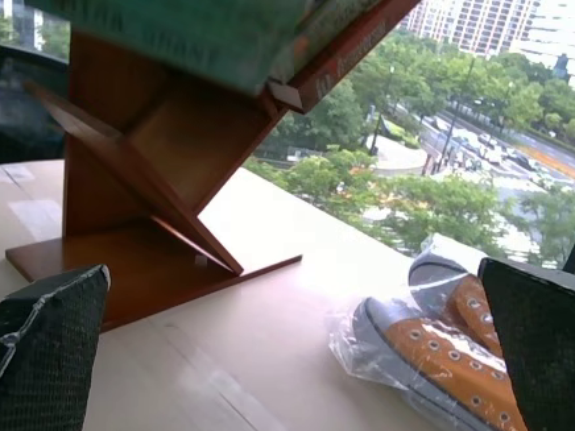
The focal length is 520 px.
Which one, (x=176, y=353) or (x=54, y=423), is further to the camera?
(x=176, y=353)

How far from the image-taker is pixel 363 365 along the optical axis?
43.4 centimetres

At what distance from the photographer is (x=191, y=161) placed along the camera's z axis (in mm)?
502

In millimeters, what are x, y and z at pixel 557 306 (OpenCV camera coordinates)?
(41, 14, 81)

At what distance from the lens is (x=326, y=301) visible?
0.540 metres

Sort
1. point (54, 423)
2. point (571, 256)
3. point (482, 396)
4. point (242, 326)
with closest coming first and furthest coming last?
point (54, 423)
point (482, 396)
point (242, 326)
point (571, 256)

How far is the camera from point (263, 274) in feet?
1.860

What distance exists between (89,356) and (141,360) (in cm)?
34.3

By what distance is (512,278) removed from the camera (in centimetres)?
9.4

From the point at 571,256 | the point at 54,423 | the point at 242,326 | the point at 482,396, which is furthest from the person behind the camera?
the point at 571,256

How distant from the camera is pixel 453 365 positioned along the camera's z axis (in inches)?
15.65

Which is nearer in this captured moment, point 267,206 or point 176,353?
point 176,353

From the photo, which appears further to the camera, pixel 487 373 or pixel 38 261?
pixel 38 261

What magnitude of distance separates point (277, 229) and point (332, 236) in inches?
2.97

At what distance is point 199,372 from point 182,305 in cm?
9.2

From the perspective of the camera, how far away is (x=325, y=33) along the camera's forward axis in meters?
0.444

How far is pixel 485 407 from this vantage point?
1.223 feet

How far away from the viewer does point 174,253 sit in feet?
1.824

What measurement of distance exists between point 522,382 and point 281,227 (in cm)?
59.0

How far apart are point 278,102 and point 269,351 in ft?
0.732

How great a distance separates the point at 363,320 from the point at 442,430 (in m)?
0.109

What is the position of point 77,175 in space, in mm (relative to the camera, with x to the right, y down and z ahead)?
(-219, -41, 527)

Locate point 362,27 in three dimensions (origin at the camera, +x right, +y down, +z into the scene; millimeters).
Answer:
(63, -161, 451)
